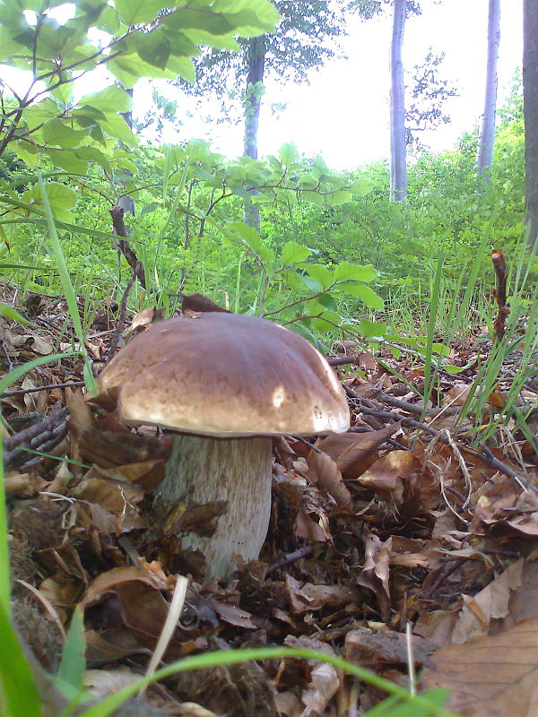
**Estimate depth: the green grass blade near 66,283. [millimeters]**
Roughly 278 millimeters

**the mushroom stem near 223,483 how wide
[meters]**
Roughly 0.055 meters

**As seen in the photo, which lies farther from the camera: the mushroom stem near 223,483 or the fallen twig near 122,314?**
The fallen twig

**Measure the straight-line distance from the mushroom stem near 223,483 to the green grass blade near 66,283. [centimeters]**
Roughly 12.6 centimeters

